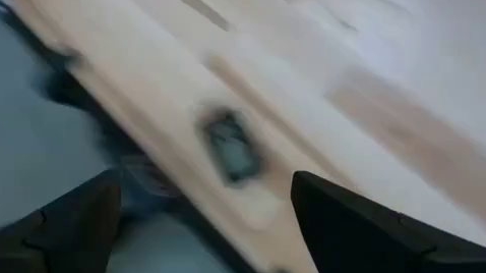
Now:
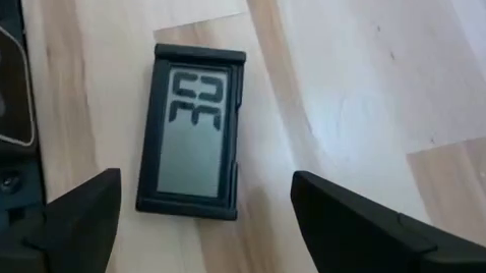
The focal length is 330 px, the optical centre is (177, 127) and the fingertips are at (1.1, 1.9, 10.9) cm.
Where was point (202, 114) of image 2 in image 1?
[228, 139]
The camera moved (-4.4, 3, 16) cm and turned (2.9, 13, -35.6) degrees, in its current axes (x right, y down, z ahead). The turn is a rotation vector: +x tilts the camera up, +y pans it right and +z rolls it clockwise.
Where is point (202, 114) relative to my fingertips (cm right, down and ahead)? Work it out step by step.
Same point in image 1: (228, 139)
Lens distortion: small
Corrected for the turn = (228, 139) rotated by (-2.9, -13, 35.6) degrees = (136, 160)
Shift in x = 136 - 202 = -66 px
Pixels from centre = 136 - 177 = -41 px
Depth = (focal length · move right - pixels from centre · move ahead) / shift = (330 · (-4.4) - (-41) · 16) / (-66) = (-1452 - (-656)) / (-66) = -796 / (-66) = 12.1 cm
Right of the camera = (x - centre x) · depth / focal length = (202 - 177) · 12.1 / 330 = 0.9 cm
Down from the camera = (y - centre y) · depth / focal length = (114 - 127) · 12.1 / 330 = -0.5 cm
Offset = (right, down, depth) - fingertips = (0.9, -0.5, 12.1) - (1.1, 1.9, 10.9) = (-0.2, -2.4, 1.2) cm
Between the fingers? no
